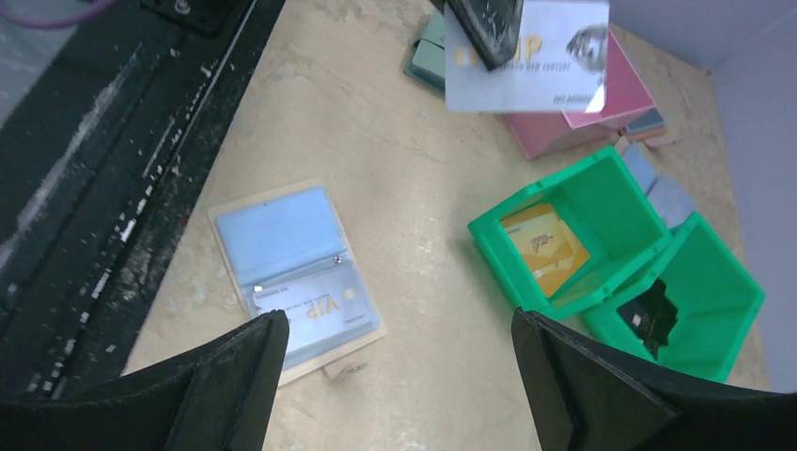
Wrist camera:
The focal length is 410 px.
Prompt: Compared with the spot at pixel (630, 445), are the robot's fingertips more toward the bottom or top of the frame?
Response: The robot's fingertips are closer to the top edge than the spot at pixel (630, 445).

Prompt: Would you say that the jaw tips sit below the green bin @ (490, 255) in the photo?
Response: Yep.

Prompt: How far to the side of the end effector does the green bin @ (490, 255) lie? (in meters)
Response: From here, 0.086 m to the right.

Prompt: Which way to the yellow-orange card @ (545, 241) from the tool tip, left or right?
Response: Easy: right.

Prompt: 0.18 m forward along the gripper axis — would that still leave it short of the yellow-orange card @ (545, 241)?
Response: yep

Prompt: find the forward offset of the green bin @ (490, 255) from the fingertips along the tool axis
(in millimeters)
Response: About 190 mm, forward only.

